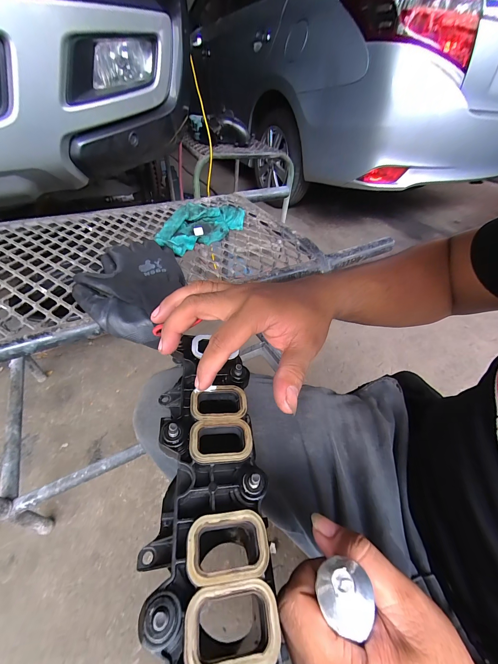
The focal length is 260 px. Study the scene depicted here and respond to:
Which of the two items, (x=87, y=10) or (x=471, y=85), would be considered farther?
(x=471, y=85)

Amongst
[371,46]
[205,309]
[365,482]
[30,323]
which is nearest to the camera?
[205,309]

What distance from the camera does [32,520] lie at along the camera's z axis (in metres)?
0.51

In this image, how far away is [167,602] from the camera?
140mm

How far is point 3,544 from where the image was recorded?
1.791 ft

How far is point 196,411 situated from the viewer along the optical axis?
22.0 centimetres

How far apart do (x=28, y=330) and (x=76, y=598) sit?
0.55m

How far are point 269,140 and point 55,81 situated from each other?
165.0 cm

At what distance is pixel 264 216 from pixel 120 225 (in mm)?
313

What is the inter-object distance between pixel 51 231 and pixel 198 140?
0.90 metres

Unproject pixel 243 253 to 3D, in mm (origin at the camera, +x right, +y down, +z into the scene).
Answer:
(-10, -147, 489)

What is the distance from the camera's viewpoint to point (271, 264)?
46.8 cm

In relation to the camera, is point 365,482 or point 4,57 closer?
point 365,482

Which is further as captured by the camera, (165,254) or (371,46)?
(371,46)

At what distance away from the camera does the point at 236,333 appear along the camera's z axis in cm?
20.4

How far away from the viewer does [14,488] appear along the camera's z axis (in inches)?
19.08

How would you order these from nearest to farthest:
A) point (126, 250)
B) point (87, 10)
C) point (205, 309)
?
point (205, 309), point (126, 250), point (87, 10)

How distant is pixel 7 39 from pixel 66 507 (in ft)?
2.86

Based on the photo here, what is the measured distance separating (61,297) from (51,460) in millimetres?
532

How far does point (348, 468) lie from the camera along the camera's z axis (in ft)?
0.95

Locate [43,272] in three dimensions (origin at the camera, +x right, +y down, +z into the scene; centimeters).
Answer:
(-32.5, -9.4, 41.2)

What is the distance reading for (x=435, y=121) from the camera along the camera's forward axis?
1.12 m

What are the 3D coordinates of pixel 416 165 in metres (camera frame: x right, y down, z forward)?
(0.789, -0.786, 1.224)
